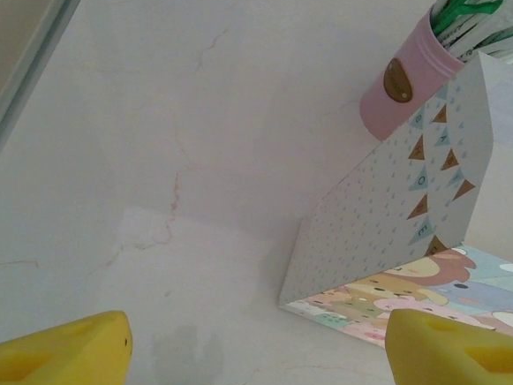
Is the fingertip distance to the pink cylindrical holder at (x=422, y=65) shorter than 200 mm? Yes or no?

No

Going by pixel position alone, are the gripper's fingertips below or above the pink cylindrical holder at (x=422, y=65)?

Below

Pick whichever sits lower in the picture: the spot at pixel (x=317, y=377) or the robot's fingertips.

The spot at pixel (x=317, y=377)

